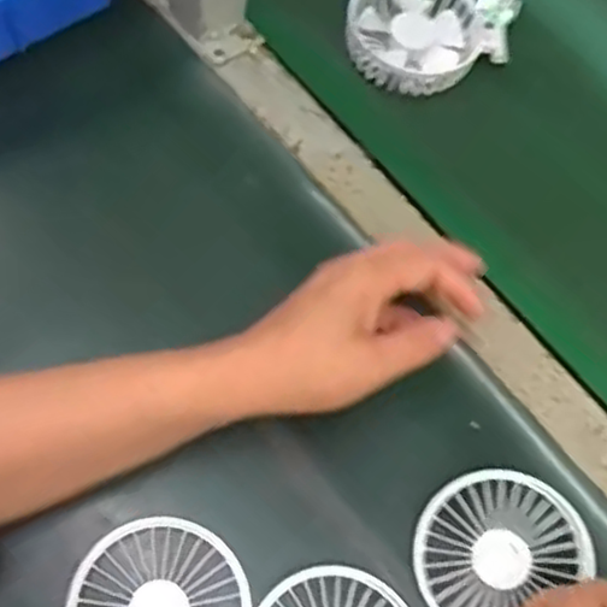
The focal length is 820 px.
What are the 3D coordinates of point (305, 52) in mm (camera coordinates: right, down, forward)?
(1, -169, 554)

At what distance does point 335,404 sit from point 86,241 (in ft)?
0.892

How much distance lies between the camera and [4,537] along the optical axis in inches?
16.00

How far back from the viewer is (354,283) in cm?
40.7

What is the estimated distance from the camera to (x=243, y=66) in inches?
21.21

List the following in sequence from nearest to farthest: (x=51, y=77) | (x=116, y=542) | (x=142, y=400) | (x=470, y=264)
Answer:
(x=142, y=400) < (x=116, y=542) < (x=470, y=264) < (x=51, y=77)

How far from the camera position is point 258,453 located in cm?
44.1

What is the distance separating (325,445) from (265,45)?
10.63 inches

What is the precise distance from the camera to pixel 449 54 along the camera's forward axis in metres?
0.554

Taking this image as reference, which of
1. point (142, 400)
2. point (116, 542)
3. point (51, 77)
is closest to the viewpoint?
point (142, 400)

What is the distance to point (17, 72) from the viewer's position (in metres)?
0.512

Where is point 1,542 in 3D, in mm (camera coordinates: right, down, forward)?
(-151, 120, 404)

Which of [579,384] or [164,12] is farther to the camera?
[164,12]

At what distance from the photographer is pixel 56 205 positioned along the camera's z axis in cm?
56.1

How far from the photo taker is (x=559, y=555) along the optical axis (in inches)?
17.22

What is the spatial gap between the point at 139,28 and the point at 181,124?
70 millimetres

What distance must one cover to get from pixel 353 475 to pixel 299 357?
97 millimetres

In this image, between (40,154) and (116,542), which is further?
(40,154)

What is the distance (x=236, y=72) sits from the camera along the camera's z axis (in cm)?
53.8

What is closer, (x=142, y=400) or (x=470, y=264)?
(x=142, y=400)

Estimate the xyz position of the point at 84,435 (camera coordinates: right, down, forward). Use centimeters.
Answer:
(-10.1, 6.1, 37.5)

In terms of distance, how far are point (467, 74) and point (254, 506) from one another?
0.313 meters

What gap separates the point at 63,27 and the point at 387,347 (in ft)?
0.982
